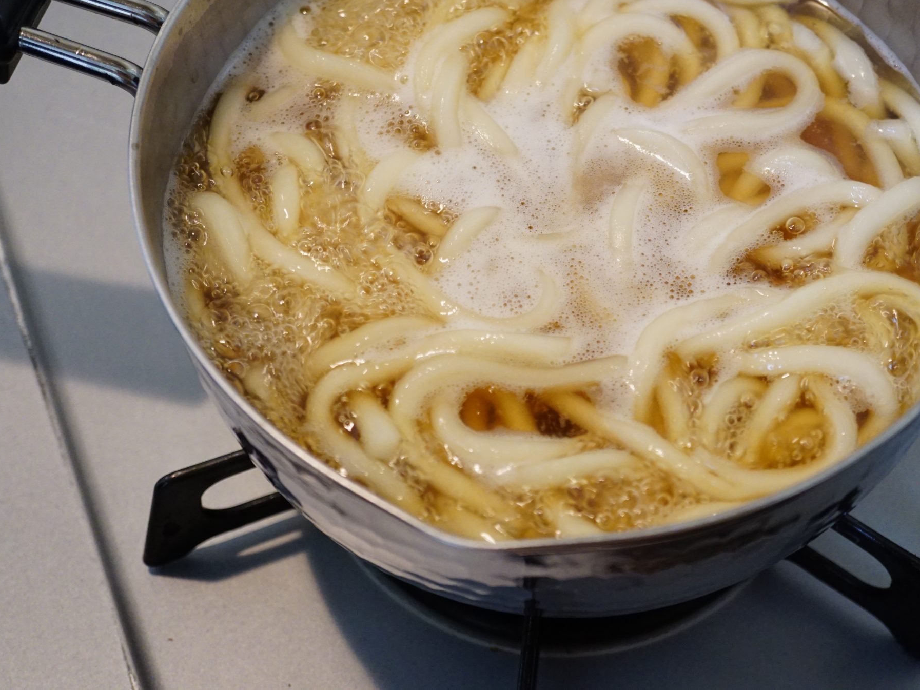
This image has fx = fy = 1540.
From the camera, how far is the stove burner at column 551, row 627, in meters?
around 0.394 m
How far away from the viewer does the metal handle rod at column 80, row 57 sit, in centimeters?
around 36.1 cm
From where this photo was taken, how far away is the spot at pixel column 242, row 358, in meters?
around 0.381 m
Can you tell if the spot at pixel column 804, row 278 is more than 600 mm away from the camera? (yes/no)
no
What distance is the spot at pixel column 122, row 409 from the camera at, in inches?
around 16.8 in
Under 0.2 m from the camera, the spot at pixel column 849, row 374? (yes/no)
no
